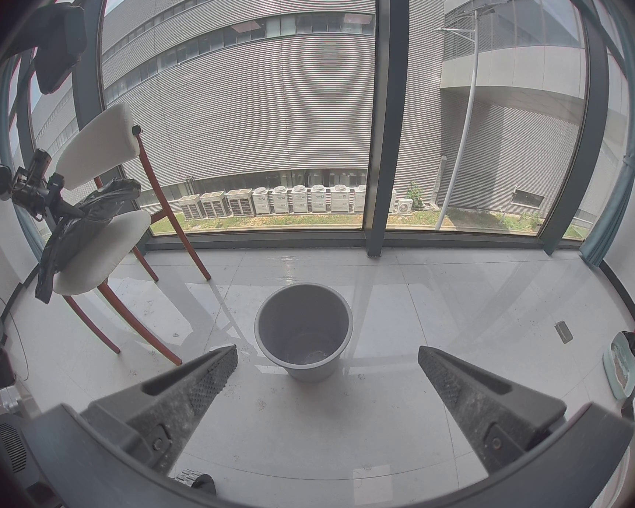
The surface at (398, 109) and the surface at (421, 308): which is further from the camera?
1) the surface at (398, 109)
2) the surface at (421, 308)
2
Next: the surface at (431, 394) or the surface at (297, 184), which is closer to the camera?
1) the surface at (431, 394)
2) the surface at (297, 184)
1
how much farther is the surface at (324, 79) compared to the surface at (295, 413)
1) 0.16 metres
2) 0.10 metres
1
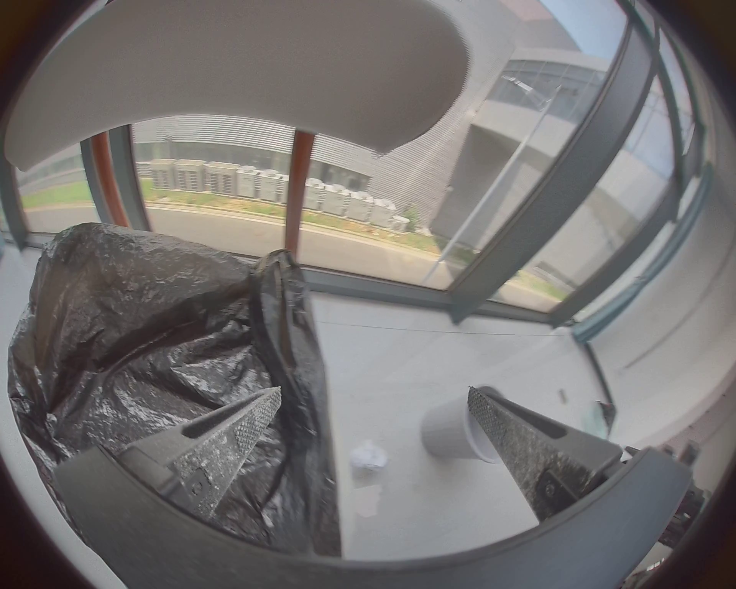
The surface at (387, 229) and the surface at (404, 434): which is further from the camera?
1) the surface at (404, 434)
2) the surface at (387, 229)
2
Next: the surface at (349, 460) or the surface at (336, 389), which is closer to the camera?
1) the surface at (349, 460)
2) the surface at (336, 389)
1
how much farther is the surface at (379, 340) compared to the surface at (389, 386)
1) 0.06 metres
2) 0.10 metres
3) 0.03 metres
2
